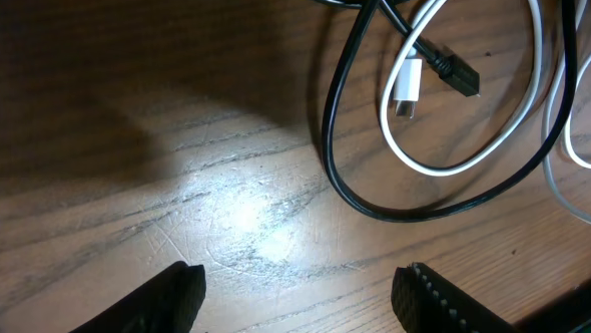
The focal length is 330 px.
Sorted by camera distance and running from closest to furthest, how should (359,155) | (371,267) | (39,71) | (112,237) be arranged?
(39,71) < (112,237) < (359,155) < (371,267)

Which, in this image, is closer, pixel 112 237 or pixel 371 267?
pixel 112 237

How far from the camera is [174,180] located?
0.398ft

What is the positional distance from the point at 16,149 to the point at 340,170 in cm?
11.5

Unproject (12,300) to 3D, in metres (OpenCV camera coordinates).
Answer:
(-0.101, 0.048, 0.116)

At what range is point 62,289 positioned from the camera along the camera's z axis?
0.396ft

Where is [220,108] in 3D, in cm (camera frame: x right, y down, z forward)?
(-2.7, -2.1, 11.8)

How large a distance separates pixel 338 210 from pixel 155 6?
0.108 m

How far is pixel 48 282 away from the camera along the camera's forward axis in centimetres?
11.8

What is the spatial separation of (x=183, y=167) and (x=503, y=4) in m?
0.156

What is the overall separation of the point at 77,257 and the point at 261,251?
70 millimetres

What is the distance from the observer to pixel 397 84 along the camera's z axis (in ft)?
0.453

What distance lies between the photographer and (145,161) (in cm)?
11.5

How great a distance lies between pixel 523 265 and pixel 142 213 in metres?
0.248

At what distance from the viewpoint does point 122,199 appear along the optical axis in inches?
4.60

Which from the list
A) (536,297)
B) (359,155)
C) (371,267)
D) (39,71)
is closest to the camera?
(39,71)

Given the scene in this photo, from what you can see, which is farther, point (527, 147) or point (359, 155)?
point (527, 147)

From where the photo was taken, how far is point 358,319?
7.28 inches

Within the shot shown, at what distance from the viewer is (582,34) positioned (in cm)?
16.8

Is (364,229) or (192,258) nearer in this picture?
(192,258)

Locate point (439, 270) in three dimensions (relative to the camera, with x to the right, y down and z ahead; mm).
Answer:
(87, 63, 195)

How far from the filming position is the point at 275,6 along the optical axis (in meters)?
0.112

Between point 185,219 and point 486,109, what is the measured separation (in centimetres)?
15.3
